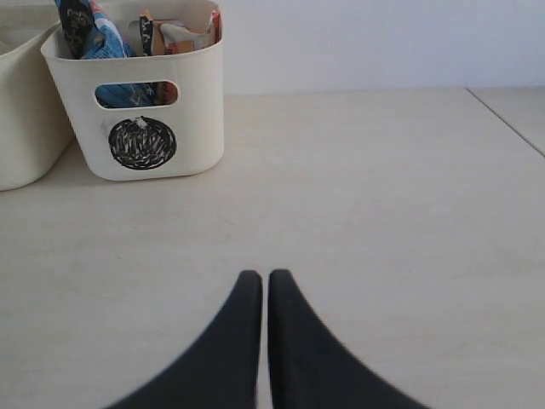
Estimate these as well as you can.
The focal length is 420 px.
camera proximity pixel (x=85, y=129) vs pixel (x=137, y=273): Pixel (x=137, y=273).
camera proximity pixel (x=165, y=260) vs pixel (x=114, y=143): Pixel (x=165, y=260).
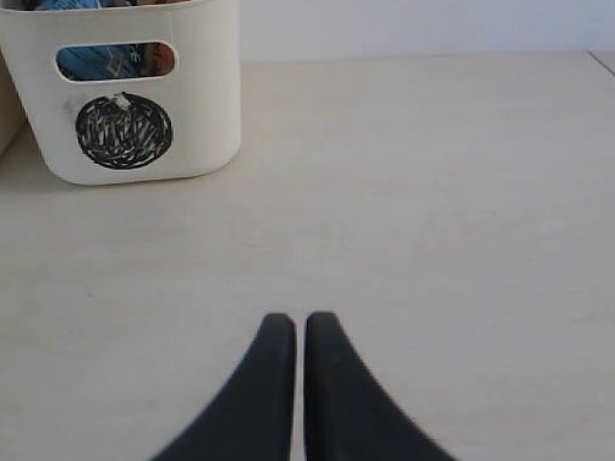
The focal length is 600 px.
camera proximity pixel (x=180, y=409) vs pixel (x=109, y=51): Pixel (x=180, y=409).
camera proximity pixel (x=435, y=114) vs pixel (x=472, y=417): Pixel (x=472, y=417).
